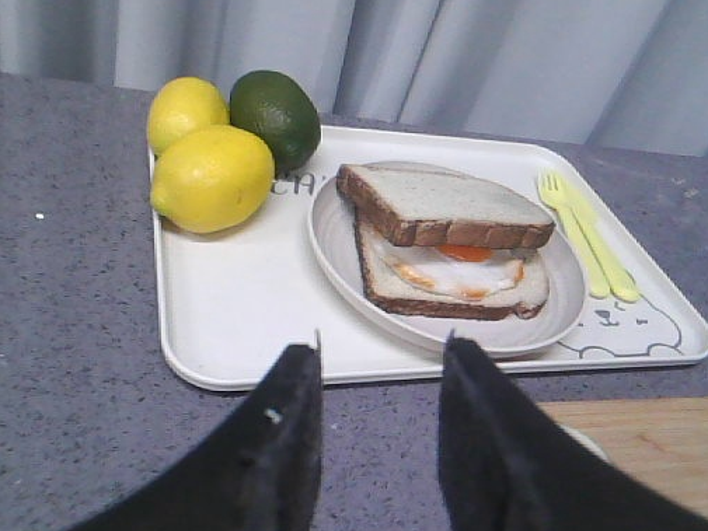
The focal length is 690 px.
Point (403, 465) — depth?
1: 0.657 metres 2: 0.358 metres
2

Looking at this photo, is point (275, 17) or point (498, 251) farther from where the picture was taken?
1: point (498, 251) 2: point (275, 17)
2

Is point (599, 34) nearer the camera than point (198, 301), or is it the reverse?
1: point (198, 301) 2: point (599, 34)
1

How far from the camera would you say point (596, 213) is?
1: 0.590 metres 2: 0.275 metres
1

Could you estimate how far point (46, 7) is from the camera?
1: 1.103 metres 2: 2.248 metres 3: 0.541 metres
3

